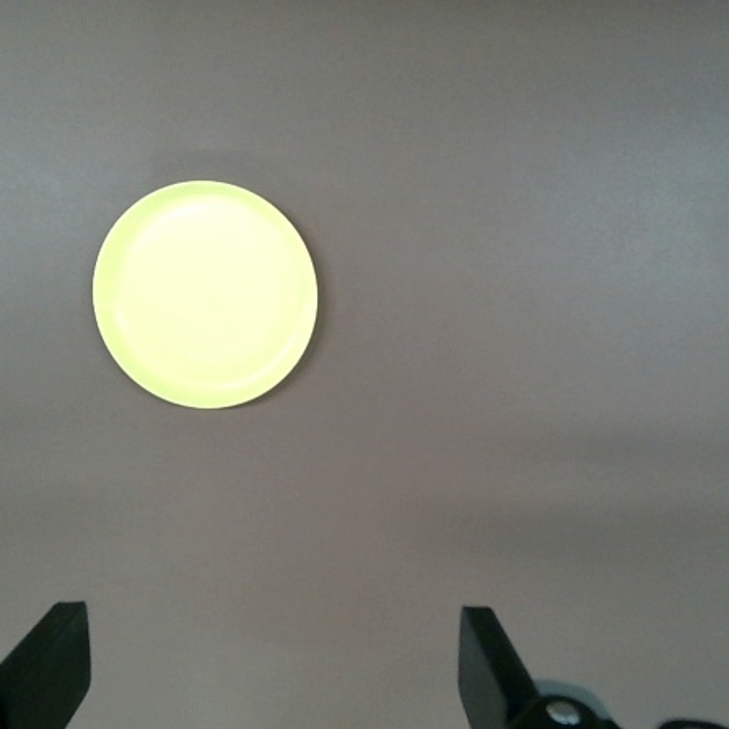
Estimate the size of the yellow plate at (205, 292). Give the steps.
Physical size ≈ 18.6 cm
Edge pixels: (205, 181), (205, 407)
Size in the image = 407 − 181 = 226 px
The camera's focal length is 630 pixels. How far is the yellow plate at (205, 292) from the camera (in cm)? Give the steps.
Depth = focal length × physical size / size in the image = 630 × 18.6 / 226 = 51.8 cm
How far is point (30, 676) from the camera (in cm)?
11.8
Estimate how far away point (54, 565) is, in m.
0.578
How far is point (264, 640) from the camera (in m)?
0.587
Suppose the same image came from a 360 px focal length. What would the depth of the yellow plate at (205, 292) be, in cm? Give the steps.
Depth = focal length × physical size / size in the image = 360 × 18.6 / 226 = 29.6 cm
